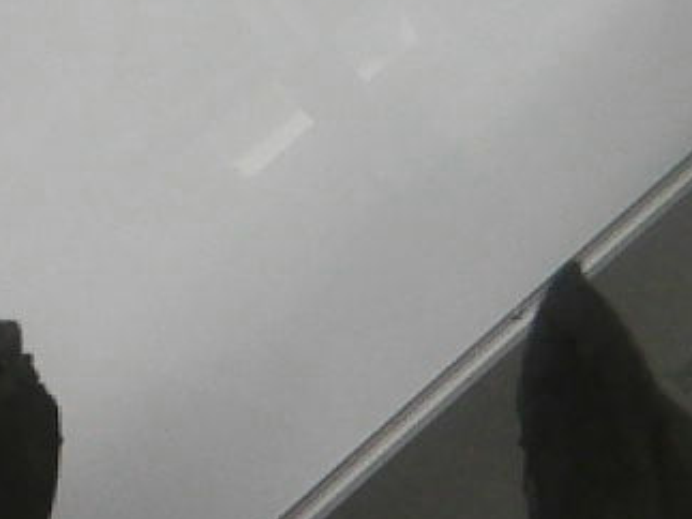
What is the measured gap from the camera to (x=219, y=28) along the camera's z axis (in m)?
0.329

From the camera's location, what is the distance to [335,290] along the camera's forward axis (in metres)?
0.401

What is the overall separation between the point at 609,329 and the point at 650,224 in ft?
1.206

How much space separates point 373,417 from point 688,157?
0.176m

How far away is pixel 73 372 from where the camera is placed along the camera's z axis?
36.0 centimetres

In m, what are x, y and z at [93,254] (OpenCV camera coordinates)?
(-0.083, -0.002, 0.343)

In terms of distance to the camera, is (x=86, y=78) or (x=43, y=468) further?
(x=86, y=78)

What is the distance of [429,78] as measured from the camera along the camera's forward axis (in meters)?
0.377

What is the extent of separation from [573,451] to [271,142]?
0.260 m

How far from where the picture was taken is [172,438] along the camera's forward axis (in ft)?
1.298

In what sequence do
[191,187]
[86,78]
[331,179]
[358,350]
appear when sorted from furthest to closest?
[358,350]
[331,179]
[191,187]
[86,78]

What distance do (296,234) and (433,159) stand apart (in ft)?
0.196

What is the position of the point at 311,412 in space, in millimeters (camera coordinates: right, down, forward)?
(-14, 60, 423)

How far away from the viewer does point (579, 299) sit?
0.114 metres

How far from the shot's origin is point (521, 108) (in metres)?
0.405

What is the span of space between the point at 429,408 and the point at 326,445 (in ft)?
0.149

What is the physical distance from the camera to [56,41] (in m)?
0.303

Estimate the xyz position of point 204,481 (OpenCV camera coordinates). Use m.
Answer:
(-0.055, 0.085, 0.414)

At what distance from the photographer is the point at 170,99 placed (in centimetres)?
33.2

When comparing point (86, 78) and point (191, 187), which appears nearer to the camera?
point (86, 78)

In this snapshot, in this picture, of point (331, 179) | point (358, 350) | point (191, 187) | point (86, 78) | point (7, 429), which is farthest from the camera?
point (358, 350)

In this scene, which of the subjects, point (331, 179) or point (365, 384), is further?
point (365, 384)

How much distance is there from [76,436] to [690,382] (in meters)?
0.807
